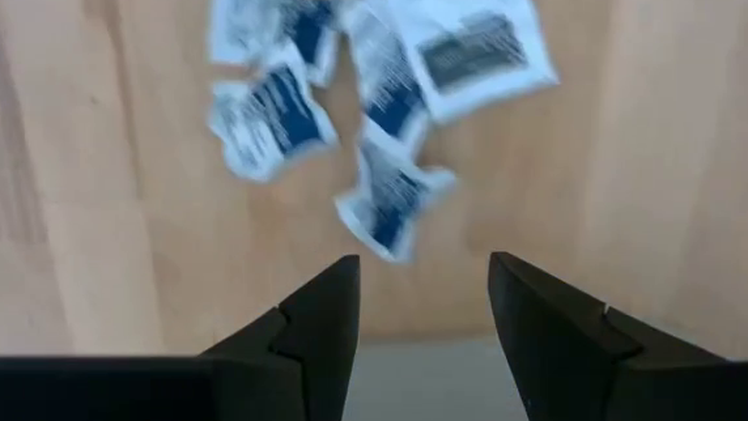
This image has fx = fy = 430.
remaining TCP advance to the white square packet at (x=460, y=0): 7 cm
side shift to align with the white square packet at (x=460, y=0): right: 2 cm
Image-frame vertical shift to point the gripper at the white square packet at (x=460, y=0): up
